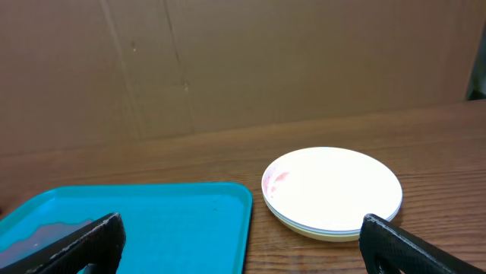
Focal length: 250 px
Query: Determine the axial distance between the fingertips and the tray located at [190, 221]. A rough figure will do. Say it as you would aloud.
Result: twenty centimetres
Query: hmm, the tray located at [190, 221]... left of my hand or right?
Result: left
